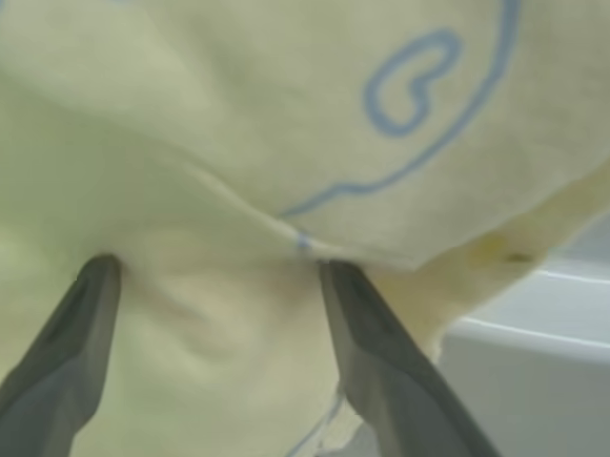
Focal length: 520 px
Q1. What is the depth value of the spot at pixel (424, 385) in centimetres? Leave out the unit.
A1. 7.9

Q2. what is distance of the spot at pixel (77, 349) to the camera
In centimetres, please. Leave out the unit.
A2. 7.6

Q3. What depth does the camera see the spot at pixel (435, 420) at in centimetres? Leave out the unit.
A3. 7.4

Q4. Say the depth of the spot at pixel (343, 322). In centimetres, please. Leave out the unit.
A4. 9.2

